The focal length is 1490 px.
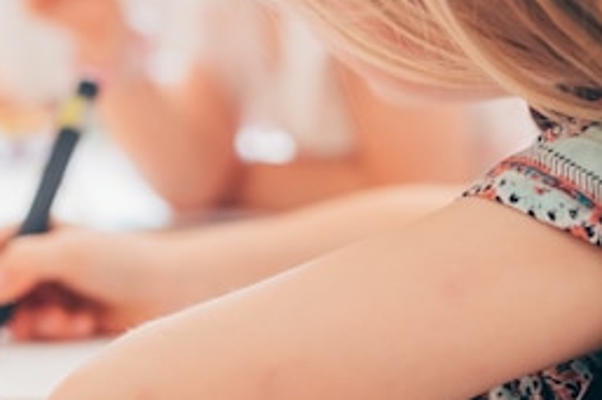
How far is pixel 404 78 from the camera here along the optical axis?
583 mm

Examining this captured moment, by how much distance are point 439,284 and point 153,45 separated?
0.90 metres

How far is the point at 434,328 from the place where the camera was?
47cm

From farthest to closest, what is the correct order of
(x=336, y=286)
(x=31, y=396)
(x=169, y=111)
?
1. (x=169, y=111)
2. (x=31, y=396)
3. (x=336, y=286)

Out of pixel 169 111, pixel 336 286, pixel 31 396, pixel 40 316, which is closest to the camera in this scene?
pixel 336 286

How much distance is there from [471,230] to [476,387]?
0.16 feet

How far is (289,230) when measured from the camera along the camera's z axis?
0.80 meters

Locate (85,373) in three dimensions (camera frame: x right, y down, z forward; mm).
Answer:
(-74, 59, 509)

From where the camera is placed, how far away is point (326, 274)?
49 cm

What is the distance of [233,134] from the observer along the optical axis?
1.24 metres

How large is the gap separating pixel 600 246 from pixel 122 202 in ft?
2.40

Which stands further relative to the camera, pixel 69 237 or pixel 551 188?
pixel 69 237

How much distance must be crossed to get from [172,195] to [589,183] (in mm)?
685

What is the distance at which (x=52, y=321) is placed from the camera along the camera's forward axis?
73 cm

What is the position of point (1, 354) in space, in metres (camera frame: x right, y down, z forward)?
(-0.14, 0.07, 0.70)

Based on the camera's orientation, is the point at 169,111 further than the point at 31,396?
Yes

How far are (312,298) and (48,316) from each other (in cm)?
28

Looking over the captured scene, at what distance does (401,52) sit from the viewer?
57 centimetres

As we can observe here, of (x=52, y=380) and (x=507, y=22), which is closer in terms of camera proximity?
(x=507, y=22)

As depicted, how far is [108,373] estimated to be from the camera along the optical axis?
19.7 inches

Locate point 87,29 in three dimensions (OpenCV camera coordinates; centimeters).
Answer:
(-17, -14, 118)

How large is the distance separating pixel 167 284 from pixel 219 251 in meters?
0.04

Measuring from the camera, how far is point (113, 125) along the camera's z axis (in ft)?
3.96
